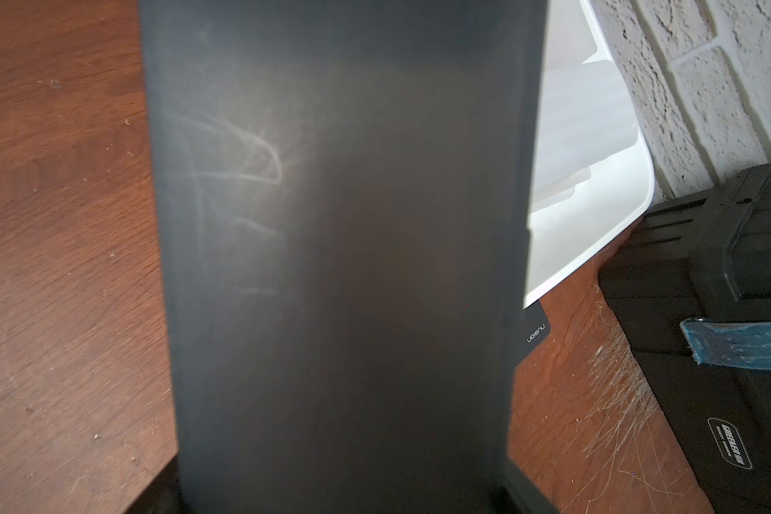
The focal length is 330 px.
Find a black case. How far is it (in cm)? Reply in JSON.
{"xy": [728, 252], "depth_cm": 29.1}
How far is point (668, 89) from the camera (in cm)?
40.0
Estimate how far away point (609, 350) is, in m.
0.391
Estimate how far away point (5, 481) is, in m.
0.181
